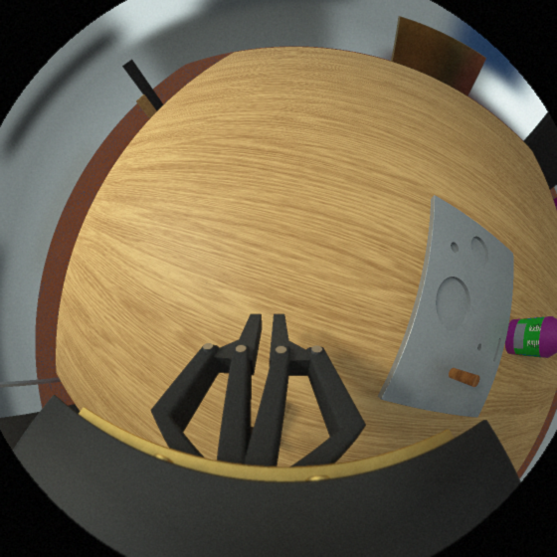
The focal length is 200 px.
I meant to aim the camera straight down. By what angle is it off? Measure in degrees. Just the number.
13
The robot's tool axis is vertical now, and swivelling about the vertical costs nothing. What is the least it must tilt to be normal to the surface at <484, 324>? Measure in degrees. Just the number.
0
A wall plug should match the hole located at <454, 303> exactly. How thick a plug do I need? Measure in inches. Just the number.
2
